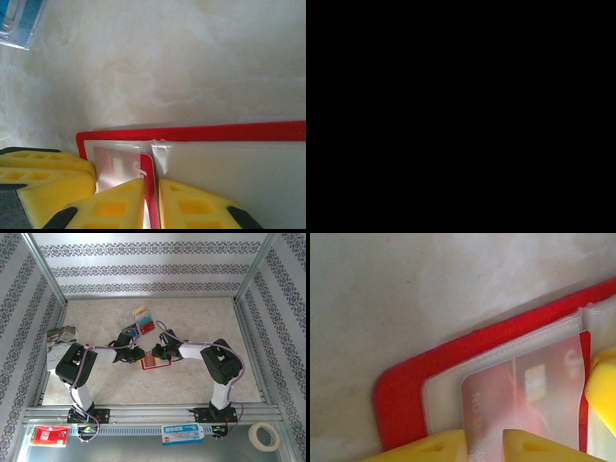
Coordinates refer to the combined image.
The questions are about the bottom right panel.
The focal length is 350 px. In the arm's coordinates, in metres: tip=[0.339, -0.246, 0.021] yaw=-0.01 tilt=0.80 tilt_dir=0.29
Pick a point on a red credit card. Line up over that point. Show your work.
Red credit card: at (539, 386)
Spot straight below the gripper: (477, 442)
Error right in the picture ≈ 0.025 m
Error up in the picture ≈ 0.009 m
Picture right, in the arm's axes = (cos(yaw), sin(yaw)) = (cos(-0.01), sin(-0.01)) = (1.000, -0.010)
Picture up, in the arm's axes = (-sin(yaw), cos(yaw)) = (0.010, 1.000)
Move = error right · picture right + error up · picture up = 0.025 · (1.000, -0.010) + 0.009 · (0.010, 1.000) = (0.025, 0.009) m
Target = tip + move = (0.339, -0.246) + (0.025, 0.009) = (0.364, -0.237) m
Length of the move = √(0.025² + 0.009²) = 0.027 m
Lined up to begin with (within 0.02 m)? 0.027 ≥ 0.02, so no
